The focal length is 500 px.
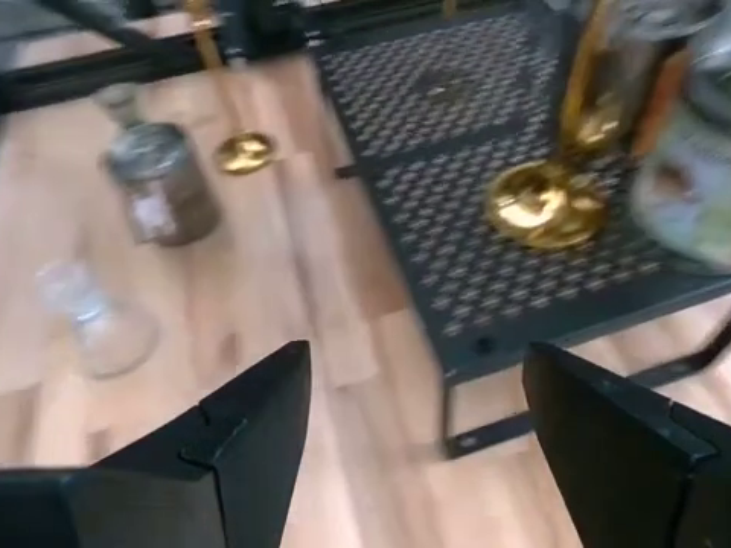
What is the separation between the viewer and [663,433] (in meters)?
0.064

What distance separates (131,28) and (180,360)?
0.473 meters

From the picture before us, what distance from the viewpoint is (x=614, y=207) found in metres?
0.283

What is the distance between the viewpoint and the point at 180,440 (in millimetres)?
63

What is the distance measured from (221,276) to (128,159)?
0.410 feet

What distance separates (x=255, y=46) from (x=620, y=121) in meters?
0.536

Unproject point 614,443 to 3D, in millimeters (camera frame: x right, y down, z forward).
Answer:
(37, 25, 72)

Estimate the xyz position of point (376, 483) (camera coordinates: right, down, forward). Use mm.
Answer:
(8, 143, 334)

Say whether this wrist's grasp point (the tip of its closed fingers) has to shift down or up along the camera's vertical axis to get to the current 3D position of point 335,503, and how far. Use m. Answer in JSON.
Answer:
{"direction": "down", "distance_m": 0.135}

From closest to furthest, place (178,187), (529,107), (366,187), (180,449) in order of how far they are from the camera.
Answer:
(180,449)
(366,187)
(529,107)
(178,187)

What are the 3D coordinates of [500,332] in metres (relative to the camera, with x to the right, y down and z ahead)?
(0.067, 0.029, 0.242)

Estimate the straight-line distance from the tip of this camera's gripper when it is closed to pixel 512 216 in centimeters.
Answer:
18.8

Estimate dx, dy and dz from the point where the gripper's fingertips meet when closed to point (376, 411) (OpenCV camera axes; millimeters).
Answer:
(-5, 83, 256)

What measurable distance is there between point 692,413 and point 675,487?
0.049 ft

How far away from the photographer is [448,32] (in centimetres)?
41.8

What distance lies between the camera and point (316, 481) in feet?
1.112

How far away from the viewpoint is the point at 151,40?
65.1 centimetres

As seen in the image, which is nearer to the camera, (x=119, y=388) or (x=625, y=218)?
(x=625, y=218)

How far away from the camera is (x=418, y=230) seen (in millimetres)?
286

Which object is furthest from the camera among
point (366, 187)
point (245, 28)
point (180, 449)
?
point (245, 28)

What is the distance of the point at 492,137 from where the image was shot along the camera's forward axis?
13.02 inches

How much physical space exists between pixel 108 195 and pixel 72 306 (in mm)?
219

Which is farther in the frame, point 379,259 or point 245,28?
point 245,28

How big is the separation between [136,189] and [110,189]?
0.541 feet

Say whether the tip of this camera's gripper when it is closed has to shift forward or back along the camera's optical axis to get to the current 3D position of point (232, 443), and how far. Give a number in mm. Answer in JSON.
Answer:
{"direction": "back", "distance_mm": 46}

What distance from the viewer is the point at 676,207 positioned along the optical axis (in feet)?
0.774

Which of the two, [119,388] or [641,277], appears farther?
[119,388]
